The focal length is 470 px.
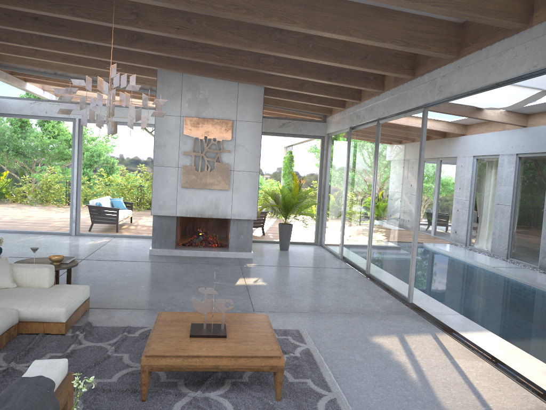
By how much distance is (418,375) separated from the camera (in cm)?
421

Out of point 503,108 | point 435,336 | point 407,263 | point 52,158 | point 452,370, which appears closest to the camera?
point 452,370

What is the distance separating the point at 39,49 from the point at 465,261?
10048 mm

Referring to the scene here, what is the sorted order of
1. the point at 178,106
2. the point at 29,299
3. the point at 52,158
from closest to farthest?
the point at 29,299
the point at 178,106
the point at 52,158

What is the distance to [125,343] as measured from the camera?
4.53 meters

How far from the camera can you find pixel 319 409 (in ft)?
11.3

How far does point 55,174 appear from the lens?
35.6 ft

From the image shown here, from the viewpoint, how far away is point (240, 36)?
242 inches

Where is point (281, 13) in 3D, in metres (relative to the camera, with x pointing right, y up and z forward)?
(0.09, 2.04, 5.04)

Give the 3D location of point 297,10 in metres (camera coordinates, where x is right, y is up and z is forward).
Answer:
(0.26, 2.08, 5.06)

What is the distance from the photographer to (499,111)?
35.0ft

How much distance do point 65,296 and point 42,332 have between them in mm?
460

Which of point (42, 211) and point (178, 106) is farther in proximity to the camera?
point (42, 211)

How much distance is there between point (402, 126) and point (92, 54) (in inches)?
211

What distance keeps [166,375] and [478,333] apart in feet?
11.9

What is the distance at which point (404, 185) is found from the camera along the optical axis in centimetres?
703

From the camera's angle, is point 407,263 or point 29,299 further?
point 407,263

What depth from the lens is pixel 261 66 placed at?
7.37 m

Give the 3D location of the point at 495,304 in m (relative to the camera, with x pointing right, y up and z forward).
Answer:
(3.36, -1.50, 7.16)

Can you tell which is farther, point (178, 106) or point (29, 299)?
point (178, 106)

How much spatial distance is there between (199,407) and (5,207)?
934cm

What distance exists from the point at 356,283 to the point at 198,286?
2.61 meters

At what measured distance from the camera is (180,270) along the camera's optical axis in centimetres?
791
